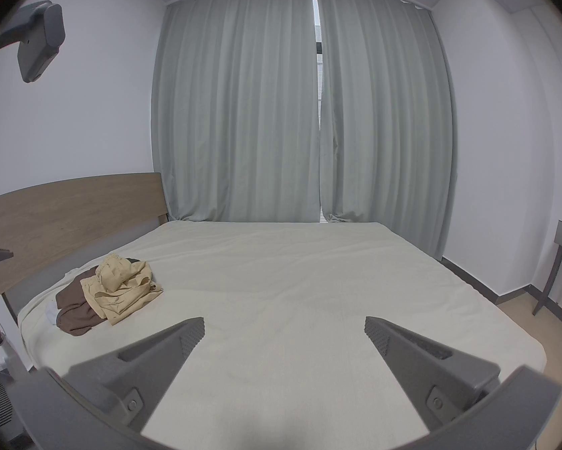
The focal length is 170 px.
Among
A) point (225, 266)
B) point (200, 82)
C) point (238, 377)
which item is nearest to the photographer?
point (238, 377)

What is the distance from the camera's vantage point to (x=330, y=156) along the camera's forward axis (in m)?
1.306

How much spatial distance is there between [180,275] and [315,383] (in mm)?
634

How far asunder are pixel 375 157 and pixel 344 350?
1.425 metres

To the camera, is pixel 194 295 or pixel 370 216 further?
pixel 370 216

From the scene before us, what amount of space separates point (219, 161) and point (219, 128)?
0.282 meters

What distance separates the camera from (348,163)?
4.217 ft

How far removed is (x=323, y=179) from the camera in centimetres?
137.7

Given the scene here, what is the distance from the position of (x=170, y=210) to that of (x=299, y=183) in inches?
48.26

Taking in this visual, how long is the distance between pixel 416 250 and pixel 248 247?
38.22 inches

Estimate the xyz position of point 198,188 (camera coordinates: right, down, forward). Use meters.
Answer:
(-0.738, -0.331, 1.458)

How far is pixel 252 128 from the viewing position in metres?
1.294

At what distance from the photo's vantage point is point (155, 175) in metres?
1.335

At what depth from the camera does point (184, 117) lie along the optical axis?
128.2 cm

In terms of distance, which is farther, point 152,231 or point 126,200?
point 152,231

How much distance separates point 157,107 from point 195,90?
1.315ft

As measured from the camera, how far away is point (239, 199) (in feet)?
4.852

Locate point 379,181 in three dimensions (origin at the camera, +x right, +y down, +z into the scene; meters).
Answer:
(0.841, -0.378, 1.338)

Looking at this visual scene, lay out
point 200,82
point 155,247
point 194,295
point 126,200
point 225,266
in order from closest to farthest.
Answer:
point 194,295 → point 225,266 → point 155,247 → point 126,200 → point 200,82

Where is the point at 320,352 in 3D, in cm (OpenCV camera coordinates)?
(8.9, 28.4, 32.7)

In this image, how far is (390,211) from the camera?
1.388 metres

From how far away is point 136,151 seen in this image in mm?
1175
